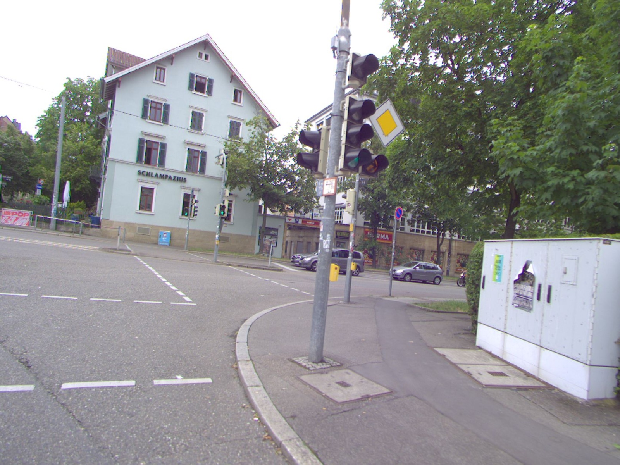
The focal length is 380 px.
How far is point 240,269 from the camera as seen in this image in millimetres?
18230

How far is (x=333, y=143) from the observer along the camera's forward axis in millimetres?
4558

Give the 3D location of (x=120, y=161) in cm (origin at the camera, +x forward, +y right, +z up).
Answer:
(2980, -1416, 507)

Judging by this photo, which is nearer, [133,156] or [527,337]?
[527,337]

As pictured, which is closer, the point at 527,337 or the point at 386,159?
the point at 386,159

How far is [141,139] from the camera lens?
3034cm

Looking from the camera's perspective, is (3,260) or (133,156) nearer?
(3,260)

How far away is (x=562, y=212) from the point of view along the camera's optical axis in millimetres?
6679

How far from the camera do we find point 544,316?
4.60m

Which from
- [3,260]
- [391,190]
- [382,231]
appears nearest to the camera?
[3,260]

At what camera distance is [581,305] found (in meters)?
4.04

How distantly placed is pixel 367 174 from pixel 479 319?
3870 mm

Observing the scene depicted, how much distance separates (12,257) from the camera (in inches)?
439

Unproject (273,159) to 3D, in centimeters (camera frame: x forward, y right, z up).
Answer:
(2935, -274, 529)

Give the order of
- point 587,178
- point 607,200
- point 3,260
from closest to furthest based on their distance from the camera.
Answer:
point 607,200, point 587,178, point 3,260

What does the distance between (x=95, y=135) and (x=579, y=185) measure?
57591 millimetres

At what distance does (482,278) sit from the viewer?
6509 millimetres

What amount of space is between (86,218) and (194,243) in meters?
7.68

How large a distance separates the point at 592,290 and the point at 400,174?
12029mm

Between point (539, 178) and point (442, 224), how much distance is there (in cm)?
3291

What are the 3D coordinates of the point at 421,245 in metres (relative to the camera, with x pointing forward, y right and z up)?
(41.47, 12.39, -1.40)

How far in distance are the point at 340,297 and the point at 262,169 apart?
68.5ft

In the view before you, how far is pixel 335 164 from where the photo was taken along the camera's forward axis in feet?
15.0
